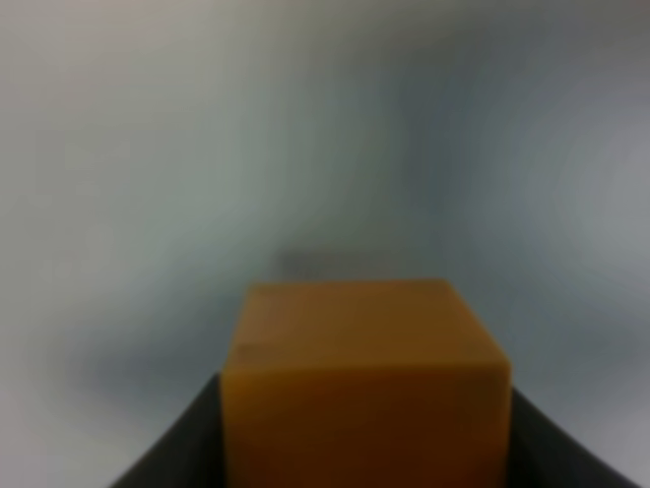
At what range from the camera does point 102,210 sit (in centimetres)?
15.2

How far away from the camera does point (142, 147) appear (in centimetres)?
14.6

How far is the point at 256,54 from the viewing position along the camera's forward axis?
14.0 centimetres

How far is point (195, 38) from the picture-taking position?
13.8 cm

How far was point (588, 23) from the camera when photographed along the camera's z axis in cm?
14.3

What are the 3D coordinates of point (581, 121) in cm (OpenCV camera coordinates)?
(6.2, -3.0, 15.2)

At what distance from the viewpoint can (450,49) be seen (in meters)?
0.14

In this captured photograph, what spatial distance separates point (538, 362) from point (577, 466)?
8.6 centimetres

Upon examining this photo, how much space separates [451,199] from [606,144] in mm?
40

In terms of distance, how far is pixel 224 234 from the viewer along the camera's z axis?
15.6cm

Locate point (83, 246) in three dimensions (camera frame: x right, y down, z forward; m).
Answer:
(-0.060, 0.000, 0.155)

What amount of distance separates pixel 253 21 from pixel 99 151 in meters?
0.05

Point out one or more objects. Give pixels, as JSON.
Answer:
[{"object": "loose orange cube", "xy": [363, 378]}]

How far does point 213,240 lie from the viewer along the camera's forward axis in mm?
157

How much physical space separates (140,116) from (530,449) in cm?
10.8
